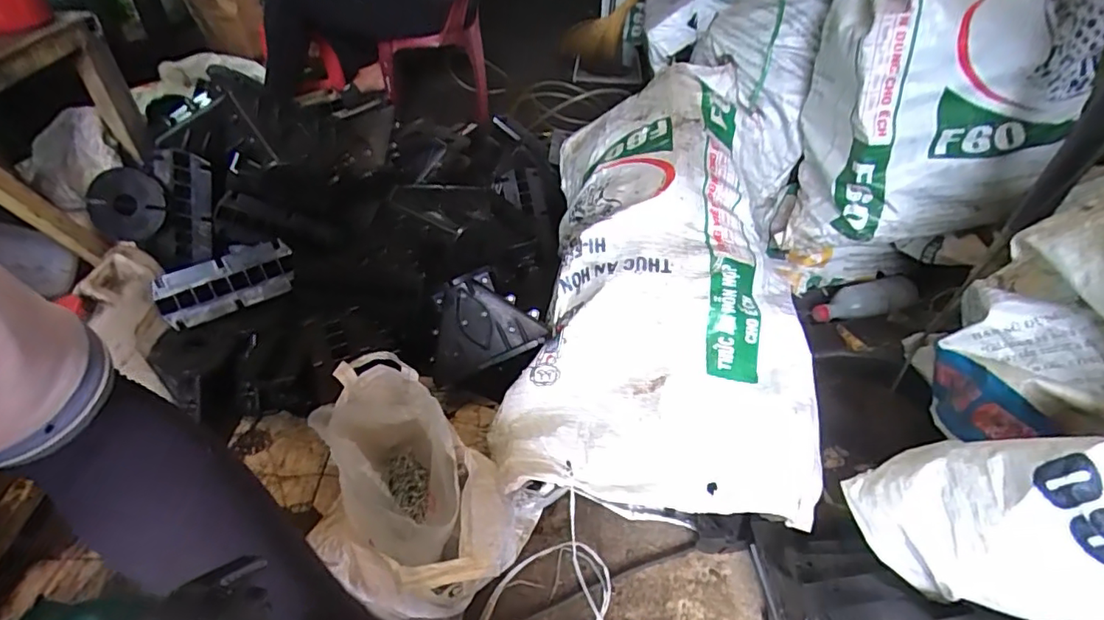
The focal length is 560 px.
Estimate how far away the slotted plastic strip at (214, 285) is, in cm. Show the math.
Opposite edges: (156, 306), (292, 258)
Physical span ≈ 23.6 cm
Span in pixels = √((292 − 156)² + (306 − 258)²) = 144 px
Depth = focal length × physical span ÷ span in pixels = 560 × 23.6 ÷ 144 = 91.8 cm
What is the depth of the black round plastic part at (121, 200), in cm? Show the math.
Opposite edges: (86, 204), (167, 204)
Physical span ≈ 13.5 cm
Span in pixels = 167 − 86 = 81 px
Depth = focal length × physical span ÷ span in pixels = 560 × 13.5 ÷ 81 = 93.3 cm
